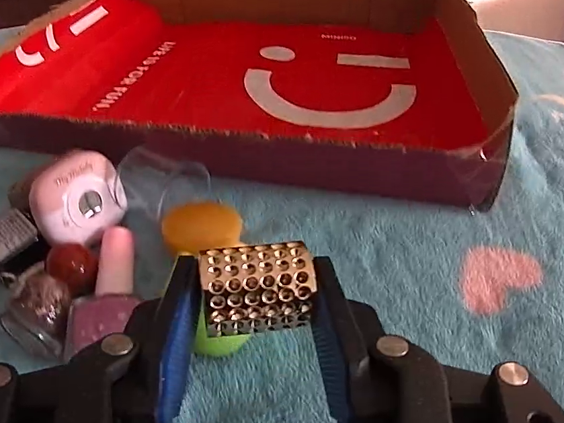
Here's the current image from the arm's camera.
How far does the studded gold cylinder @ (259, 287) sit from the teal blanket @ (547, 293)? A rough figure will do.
Roughly 15 cm in a straight line.
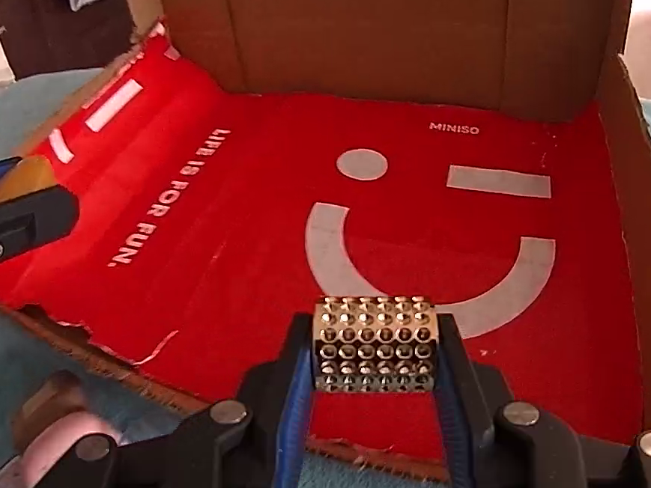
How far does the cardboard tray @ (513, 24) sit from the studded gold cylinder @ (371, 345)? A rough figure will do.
Roughly 25 cm in a straight line.
